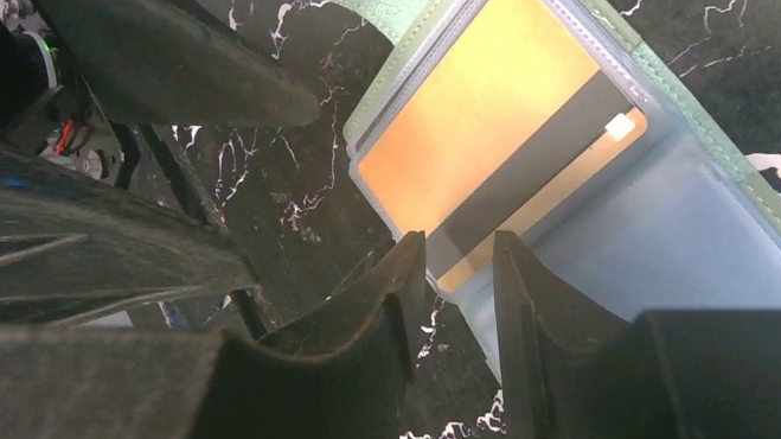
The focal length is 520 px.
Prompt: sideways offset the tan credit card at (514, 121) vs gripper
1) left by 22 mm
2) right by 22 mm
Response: 2

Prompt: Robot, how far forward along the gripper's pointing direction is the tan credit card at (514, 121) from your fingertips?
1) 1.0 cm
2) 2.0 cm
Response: 2

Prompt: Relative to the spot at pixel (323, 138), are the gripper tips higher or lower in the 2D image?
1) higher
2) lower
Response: 2

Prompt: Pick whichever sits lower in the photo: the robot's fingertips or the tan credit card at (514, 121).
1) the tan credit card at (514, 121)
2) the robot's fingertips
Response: 2

